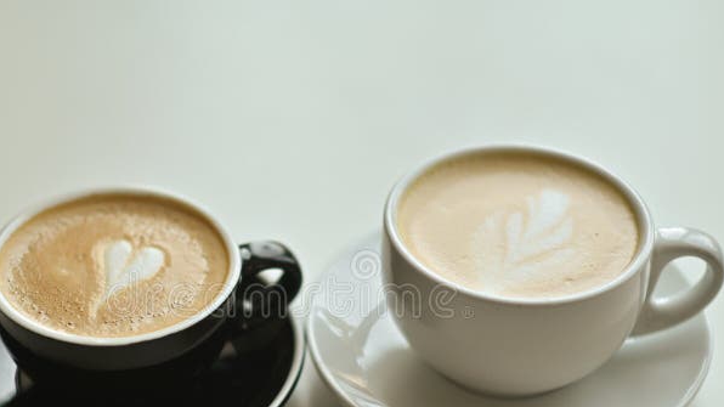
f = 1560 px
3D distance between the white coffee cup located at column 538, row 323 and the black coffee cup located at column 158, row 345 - 140 mm
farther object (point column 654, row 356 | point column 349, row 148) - point column 349, row 148
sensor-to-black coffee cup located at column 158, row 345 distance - 577 mm
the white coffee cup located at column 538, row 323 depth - 564 mm
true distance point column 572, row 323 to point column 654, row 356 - 70 mm
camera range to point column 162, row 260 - 623 mm
